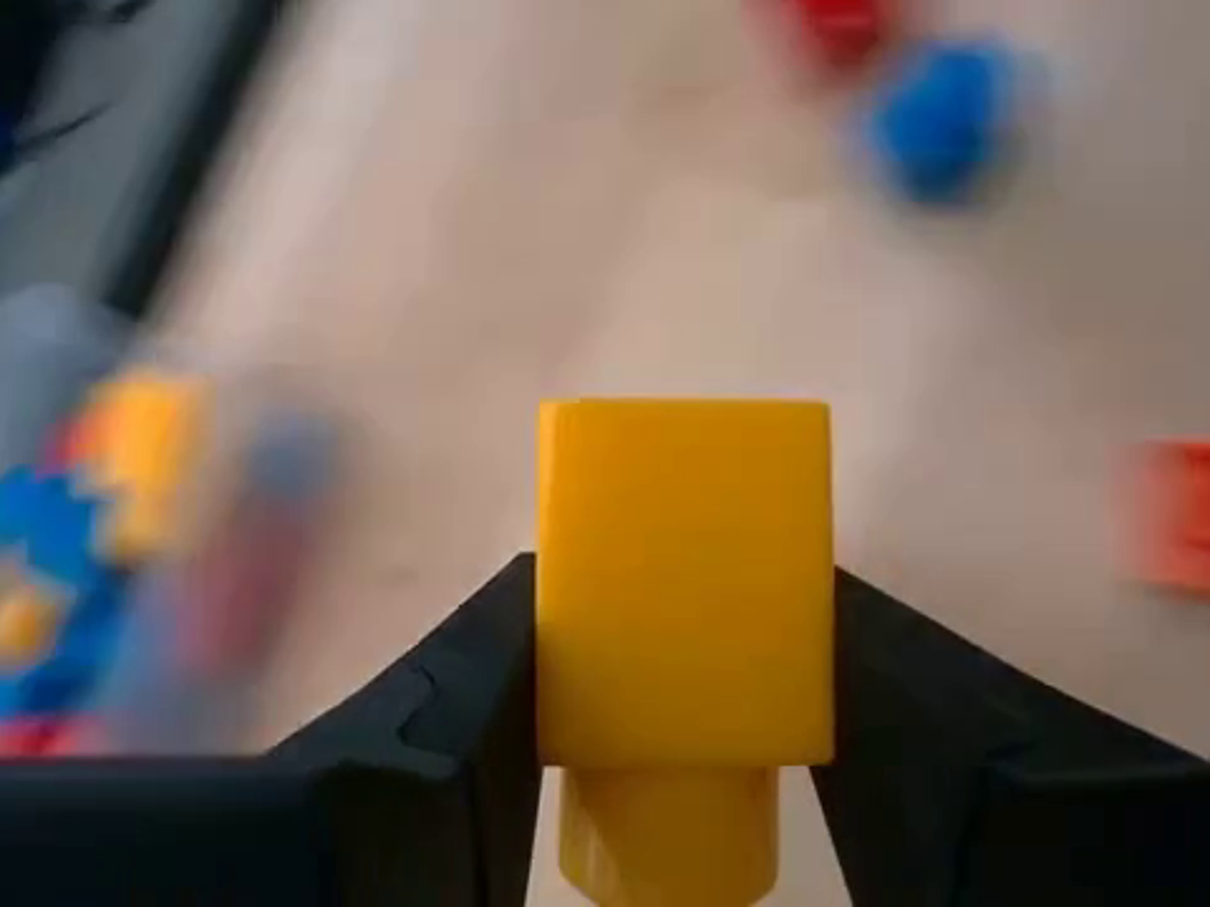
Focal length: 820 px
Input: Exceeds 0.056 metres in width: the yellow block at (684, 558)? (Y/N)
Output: N.
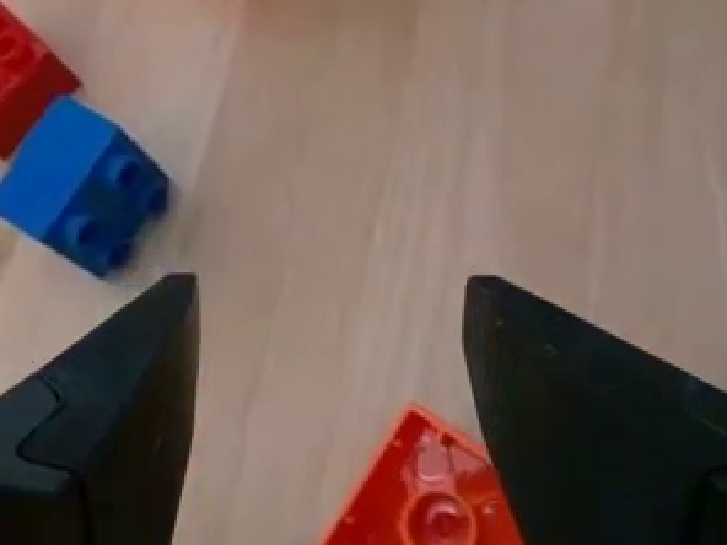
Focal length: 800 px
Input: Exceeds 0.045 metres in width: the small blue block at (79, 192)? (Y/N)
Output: N.
